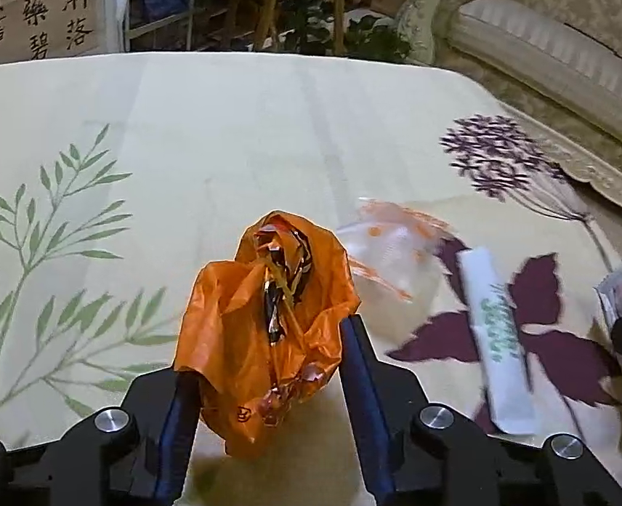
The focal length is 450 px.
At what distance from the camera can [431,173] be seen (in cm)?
27.3

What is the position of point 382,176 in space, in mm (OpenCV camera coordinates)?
(43, -45, 262)

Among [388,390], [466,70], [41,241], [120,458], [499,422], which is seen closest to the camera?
[120,458]

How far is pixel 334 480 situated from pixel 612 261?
0.755 feet

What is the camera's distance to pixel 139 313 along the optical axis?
0.174 meters

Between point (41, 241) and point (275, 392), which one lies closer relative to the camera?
point (275, 392)

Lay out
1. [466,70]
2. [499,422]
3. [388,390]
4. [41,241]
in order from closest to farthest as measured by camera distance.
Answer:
[388,390] < [499,422] < [41,241] < [466,70]

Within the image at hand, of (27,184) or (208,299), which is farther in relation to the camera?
(27,184)

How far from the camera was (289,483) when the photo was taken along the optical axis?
0.461 feet

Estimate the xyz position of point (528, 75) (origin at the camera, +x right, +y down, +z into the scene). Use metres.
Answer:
(0.742, -0.574, 1.282)

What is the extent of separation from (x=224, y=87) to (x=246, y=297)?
0.243m

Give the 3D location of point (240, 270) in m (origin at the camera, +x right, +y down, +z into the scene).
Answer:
(-0.018, 0.005, 0.111)

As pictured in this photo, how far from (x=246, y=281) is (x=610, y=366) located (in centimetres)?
20.1

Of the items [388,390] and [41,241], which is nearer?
[388,390]

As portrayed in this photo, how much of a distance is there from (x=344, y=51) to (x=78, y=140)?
121.5 centimetres

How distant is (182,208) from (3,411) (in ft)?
0.429

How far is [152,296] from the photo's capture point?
0.594 ft

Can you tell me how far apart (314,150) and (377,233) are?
9.5cm

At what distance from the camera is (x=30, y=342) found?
15.3 cm

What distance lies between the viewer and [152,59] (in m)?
0.322

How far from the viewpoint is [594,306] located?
0.218m

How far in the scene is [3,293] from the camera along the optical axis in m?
0.164

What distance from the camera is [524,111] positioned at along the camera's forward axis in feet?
4.568
